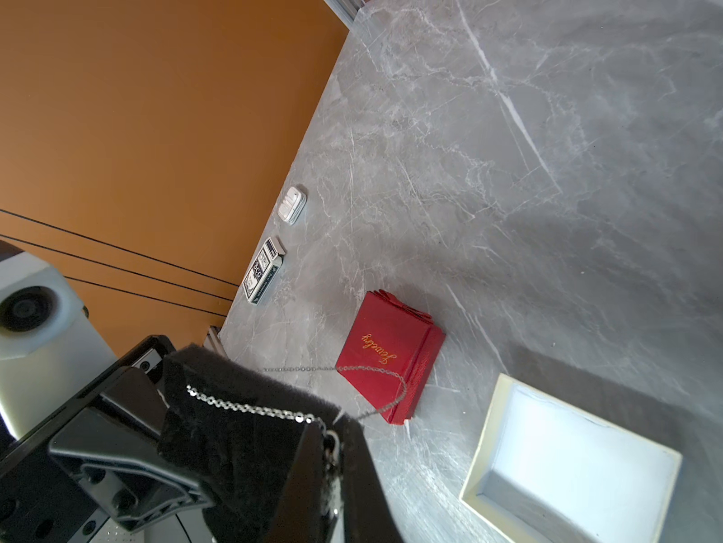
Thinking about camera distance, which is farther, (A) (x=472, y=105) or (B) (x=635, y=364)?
(A) (x=472, y=105)

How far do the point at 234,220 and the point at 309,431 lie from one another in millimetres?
618

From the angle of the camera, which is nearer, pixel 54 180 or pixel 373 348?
pixel 373 348

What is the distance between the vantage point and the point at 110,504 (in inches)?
5.62

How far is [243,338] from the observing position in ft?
1.792

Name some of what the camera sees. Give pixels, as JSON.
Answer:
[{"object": "necklace", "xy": [247, 407]}]

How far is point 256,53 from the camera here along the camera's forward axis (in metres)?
0.568

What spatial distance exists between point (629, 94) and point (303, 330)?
1.308 ft

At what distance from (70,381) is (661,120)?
0.403m

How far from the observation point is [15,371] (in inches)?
4.81

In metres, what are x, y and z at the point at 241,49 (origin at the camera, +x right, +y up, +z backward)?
(-0.229, 0.393, -0.550)

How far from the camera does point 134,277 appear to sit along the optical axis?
0.545m

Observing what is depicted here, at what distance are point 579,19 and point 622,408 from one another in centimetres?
30.9

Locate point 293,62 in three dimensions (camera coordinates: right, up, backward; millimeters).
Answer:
(-144, 405, -614)

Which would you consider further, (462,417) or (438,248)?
(438,248)

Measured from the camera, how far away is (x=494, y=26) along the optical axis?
14.12 inches

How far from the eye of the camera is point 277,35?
58.2 cm

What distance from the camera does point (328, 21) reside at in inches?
25.05
